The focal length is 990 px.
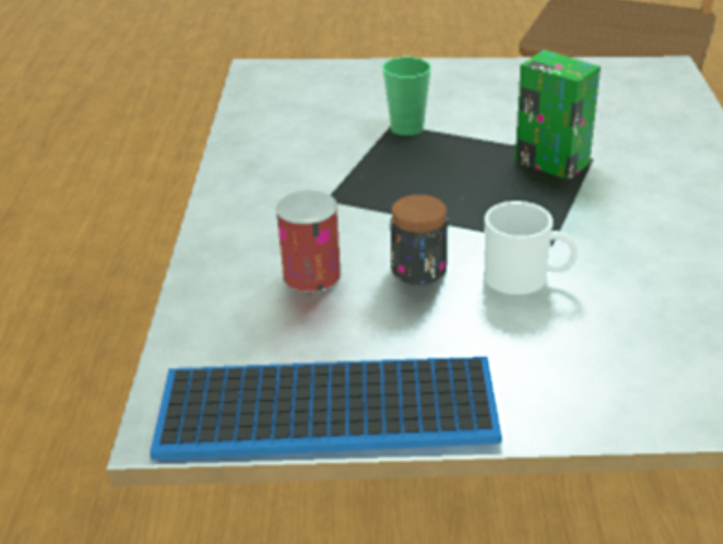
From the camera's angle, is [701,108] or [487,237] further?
[701,108]

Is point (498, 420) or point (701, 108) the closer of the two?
point (498, 420)

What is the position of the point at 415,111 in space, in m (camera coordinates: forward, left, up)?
(1.558, -0.085, 0.252)

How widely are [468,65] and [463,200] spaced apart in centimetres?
47.8

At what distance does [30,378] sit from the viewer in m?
2.137

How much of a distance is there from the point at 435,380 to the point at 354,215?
1.244 ft

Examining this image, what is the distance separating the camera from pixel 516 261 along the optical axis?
3.938ft

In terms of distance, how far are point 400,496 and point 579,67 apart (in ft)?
2.812

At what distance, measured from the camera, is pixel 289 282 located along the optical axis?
1247 millimetres

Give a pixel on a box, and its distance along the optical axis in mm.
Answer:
(555, 113), 1414 mm

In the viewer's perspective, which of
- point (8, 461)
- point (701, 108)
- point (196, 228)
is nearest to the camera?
point (196, 228)

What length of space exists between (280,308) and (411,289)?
0.165 m

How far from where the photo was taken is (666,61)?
5.901 feet

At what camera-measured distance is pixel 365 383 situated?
3.555 feet

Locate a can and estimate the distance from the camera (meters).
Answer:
(309, 241), 1.199 meters

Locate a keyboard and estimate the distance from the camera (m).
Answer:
(326, 408), 1.051 m

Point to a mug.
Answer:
[520,256]

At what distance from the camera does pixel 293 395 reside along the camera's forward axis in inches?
42.29

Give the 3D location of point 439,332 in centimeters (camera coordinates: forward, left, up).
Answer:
(117.4, -9.3, -7.2)

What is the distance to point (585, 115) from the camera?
1.420 metres

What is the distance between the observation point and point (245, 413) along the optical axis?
1.051m
